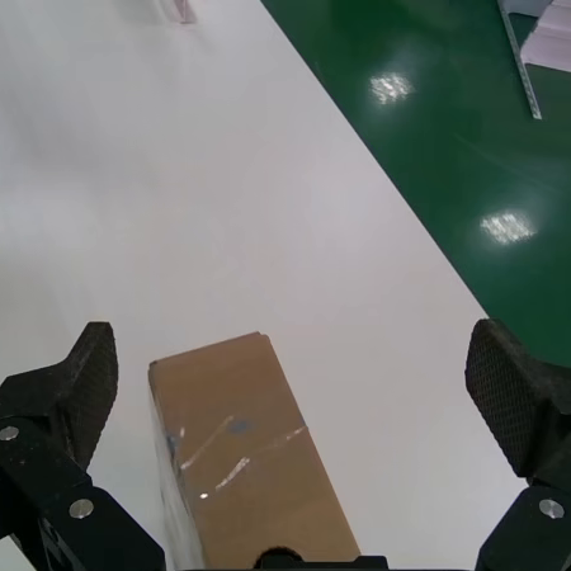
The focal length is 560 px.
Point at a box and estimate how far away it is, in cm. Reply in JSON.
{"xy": [245, 444], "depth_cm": 19.7}
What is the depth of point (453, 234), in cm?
164.0
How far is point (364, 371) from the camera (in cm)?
49.9
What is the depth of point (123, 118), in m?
0.658
